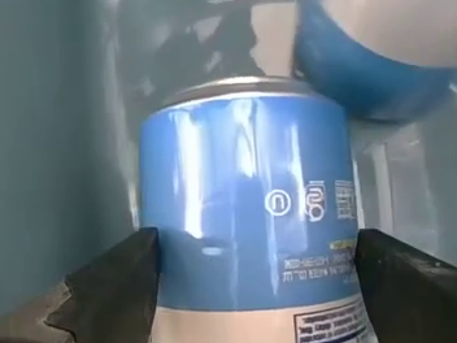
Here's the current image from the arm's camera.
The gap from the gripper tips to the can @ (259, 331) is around 2.1 cm.
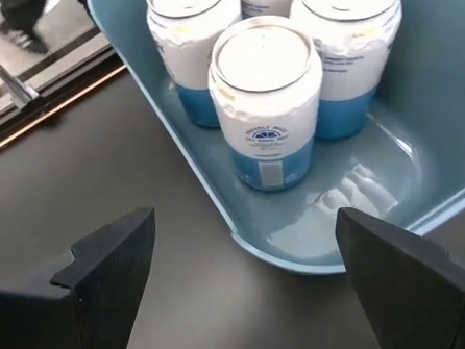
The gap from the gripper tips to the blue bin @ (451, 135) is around 20.4 cm.
